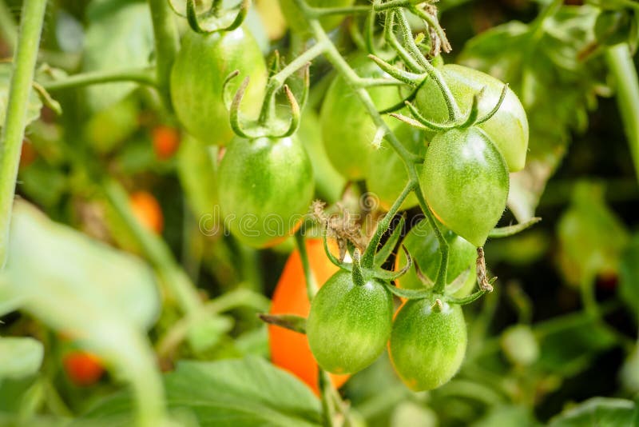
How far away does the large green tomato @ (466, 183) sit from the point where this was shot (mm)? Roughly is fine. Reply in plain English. I'd say 298 mm.
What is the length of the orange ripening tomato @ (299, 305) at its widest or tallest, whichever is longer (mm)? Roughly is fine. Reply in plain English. My estimate is 48 mm.
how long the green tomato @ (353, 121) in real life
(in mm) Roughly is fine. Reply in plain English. It measures roughly 39 mm.
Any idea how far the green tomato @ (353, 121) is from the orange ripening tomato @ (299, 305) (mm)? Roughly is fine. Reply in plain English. Just about 68 mm.
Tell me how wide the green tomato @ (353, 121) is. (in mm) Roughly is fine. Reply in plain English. Close to 24 mm.
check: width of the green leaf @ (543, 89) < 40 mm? No.
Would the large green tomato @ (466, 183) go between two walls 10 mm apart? No.
